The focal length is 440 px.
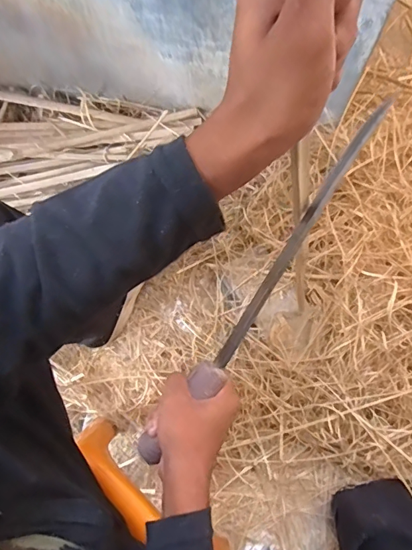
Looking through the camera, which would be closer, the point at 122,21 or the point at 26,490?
the point at 26,490

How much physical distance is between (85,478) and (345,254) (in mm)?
524

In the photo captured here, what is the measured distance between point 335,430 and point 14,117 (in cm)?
90.1

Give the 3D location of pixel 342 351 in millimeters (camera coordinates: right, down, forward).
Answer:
(220, 124, 695)

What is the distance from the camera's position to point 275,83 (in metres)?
0.204

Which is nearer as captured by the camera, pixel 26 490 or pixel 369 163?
pixel 26 490

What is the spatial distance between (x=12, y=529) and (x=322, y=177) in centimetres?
71.7

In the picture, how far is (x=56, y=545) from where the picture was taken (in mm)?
426

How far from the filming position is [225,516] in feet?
2.390

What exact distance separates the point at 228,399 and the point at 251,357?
0.347 meters

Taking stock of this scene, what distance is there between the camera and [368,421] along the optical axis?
652 mm

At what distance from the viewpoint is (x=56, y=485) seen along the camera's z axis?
45.8cm

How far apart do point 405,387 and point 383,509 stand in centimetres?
17.0

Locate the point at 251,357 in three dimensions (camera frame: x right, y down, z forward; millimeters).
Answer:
(80, 144, 753)

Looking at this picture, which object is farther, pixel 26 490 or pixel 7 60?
pixel 7 60

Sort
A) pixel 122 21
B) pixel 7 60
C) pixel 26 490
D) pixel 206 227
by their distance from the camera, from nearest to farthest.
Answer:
pixel 206 227
pixel 26 490
pixel 122 21
pixel 7 60

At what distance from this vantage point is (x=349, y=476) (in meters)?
0.737

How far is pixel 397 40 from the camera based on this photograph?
1.002m

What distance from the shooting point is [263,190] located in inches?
32.43

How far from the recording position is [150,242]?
0.258 meters

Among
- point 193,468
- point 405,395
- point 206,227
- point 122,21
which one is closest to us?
point 206,227

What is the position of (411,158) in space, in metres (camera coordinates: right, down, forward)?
(0.378, -0.215, 0.800)

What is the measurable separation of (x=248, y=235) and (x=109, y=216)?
59.5 cm
